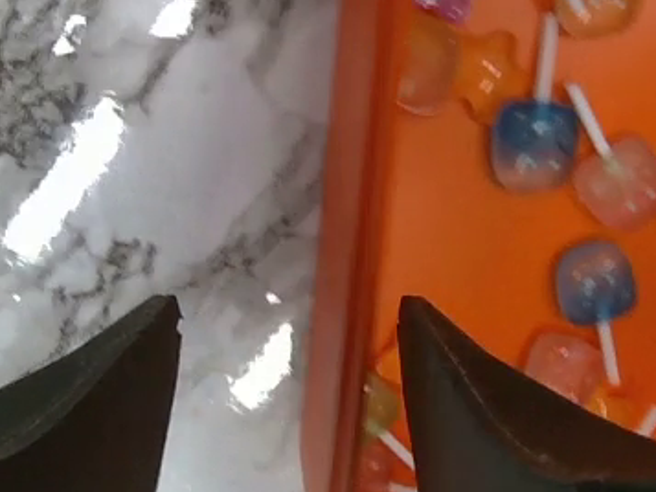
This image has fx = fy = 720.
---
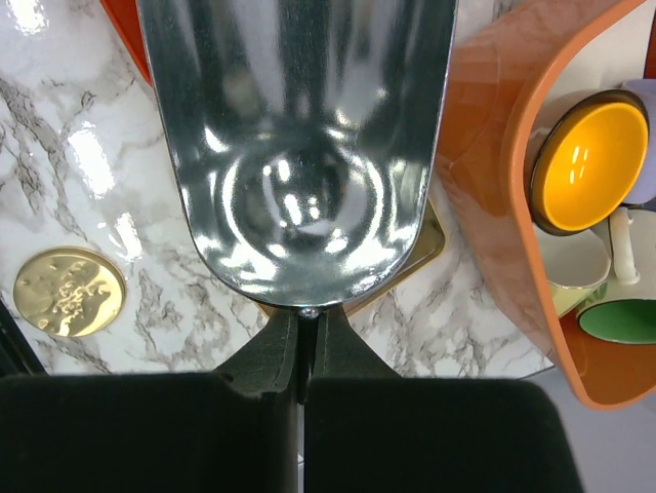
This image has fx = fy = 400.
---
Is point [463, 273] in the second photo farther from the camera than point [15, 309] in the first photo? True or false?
true
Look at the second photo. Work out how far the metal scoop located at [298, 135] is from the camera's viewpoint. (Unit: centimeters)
approximately 9.7 cm
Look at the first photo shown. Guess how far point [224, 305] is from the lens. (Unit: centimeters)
approximately 18.6 cm
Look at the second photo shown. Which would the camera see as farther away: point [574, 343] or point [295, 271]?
point [574, 343]
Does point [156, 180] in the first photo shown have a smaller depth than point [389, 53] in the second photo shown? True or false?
false
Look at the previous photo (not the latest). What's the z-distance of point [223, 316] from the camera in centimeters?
approximately 18.7 cm
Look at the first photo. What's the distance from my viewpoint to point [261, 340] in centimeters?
approximately 19.1 cm
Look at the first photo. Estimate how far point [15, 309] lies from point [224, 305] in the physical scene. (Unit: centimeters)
approximately 5.3 cm
